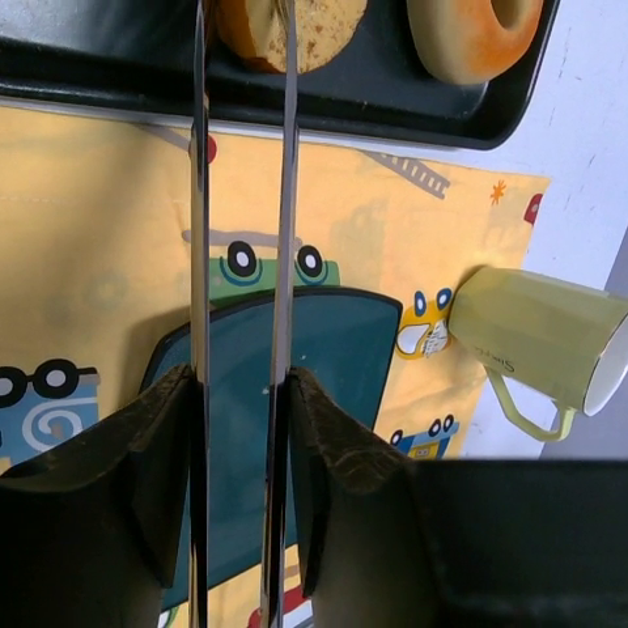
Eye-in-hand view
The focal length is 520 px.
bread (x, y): (325, 26)
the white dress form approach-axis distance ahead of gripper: no white dress form in this image
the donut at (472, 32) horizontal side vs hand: right
